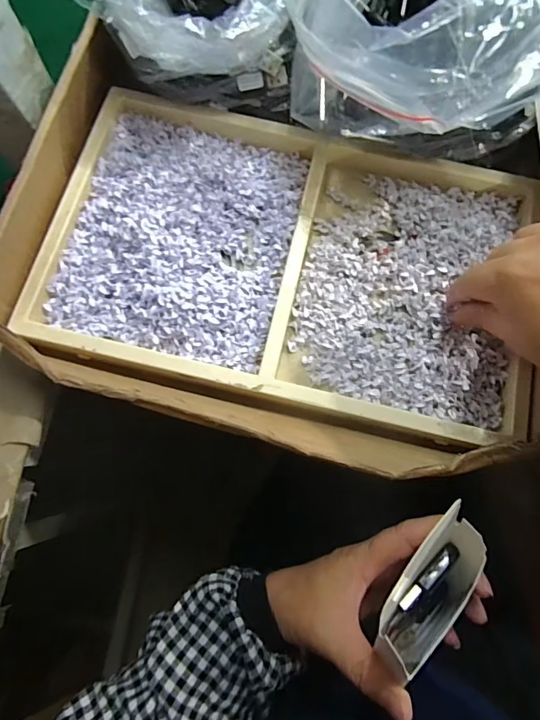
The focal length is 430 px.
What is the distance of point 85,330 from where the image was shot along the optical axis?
0.917 feet

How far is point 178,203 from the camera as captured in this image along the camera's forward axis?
287mm

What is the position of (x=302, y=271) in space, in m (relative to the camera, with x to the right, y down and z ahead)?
(0.023, -0.061, 0.294)

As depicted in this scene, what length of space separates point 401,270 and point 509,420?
11.9 centimetres

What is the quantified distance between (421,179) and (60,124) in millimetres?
252

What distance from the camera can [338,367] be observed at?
282mm

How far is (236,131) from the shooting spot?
0.313m

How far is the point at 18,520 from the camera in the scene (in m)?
0.293

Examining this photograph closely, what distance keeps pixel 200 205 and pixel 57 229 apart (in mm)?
95

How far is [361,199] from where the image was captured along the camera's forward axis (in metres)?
0.312

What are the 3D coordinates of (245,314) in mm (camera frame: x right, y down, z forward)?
(-16, -31, 286)

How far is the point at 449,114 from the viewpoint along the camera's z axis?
0.229 metres

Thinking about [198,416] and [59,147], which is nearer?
[198,416]

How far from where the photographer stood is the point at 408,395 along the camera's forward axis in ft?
0.912

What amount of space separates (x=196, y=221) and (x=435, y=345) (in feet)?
0.592

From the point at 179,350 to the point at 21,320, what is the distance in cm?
9.6

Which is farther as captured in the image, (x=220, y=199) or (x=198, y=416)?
(x=220, y=199)

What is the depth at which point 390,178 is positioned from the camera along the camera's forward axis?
0.317 m

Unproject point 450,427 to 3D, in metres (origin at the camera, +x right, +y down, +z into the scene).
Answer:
(0.110, 0.040, 0.260)

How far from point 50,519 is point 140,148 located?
1.348ft
